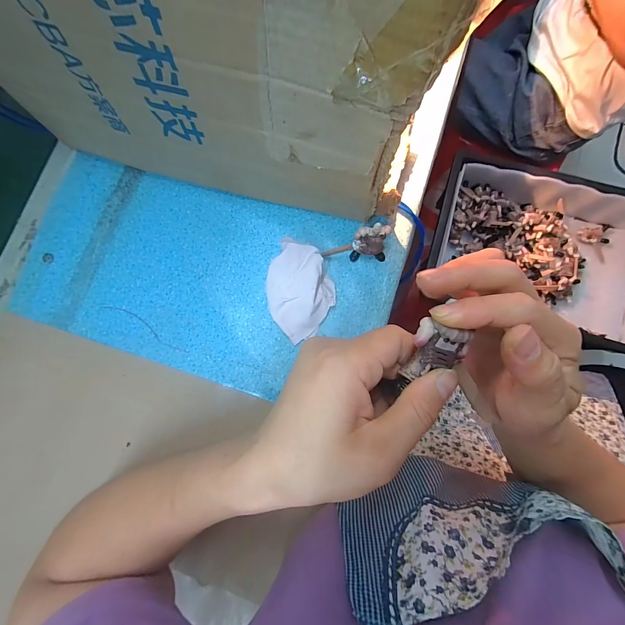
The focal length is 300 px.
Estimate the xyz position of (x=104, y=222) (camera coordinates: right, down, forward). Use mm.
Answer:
(-245, -106, 356)

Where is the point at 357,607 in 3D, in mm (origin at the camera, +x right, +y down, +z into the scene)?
(25, 164, 169)

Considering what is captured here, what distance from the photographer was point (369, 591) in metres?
0.18

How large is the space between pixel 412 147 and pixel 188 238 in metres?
0.29

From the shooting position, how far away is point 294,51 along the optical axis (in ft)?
0.60

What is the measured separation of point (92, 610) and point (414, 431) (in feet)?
0.71

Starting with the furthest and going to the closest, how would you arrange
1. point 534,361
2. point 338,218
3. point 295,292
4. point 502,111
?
1. point 502,111
2. point 338,218
3. point 295,292
4. point 534,361

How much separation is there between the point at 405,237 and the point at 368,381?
24.5cm

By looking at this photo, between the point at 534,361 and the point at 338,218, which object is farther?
the point at 338,218

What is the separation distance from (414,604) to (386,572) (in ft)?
0.09

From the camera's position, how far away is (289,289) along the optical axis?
315 millimetres

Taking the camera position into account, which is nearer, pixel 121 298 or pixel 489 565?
pixel 489 565

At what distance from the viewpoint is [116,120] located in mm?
280

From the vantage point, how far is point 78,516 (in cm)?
21.7

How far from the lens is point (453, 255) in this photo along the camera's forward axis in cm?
64.5

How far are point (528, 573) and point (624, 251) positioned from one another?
76.3cm

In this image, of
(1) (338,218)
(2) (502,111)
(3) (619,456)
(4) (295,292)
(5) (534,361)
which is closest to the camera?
(5) (534,361)

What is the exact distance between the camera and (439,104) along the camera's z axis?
1.212 feet

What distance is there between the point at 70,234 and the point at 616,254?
981 millimetres

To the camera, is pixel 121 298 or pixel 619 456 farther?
pixel 619 456

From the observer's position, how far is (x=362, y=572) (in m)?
0.19

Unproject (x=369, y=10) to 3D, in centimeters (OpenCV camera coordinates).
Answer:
(2.9, -15.3, 15.3)

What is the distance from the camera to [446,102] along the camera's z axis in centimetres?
37.1
